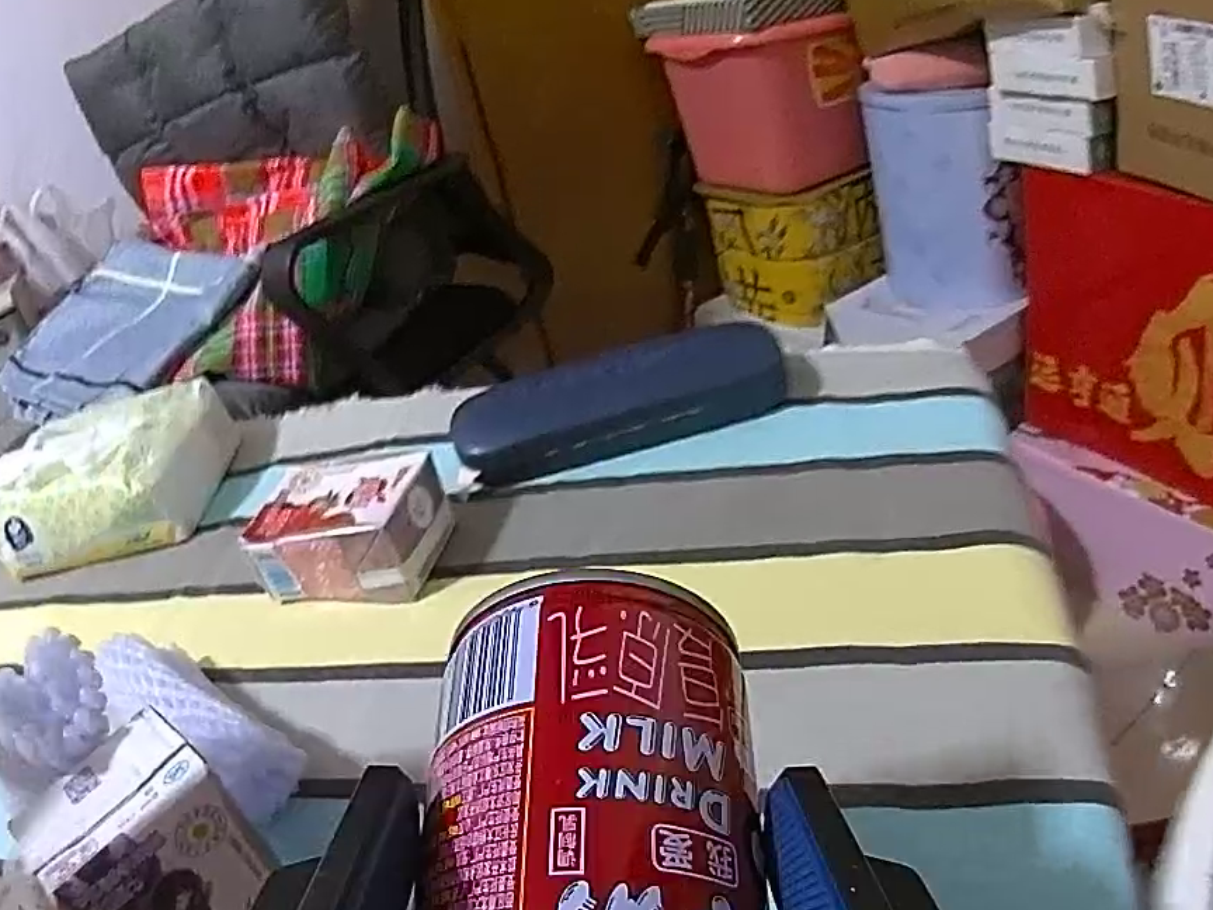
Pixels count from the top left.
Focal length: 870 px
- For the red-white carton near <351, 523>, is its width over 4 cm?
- yes
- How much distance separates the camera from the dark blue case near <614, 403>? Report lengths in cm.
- Maybe 34.6 cm.
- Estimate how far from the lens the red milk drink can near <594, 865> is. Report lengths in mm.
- The camera is 93 mm from the red milk drink can near <594, 865>.
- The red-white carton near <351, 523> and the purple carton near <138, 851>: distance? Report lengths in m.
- I'd say 0.159 m.
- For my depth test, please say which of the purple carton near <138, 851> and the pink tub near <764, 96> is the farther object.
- It would be the pink tub.
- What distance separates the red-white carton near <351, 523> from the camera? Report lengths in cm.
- The camera is 29.9 cm from the red-white carton near <351, 523>.
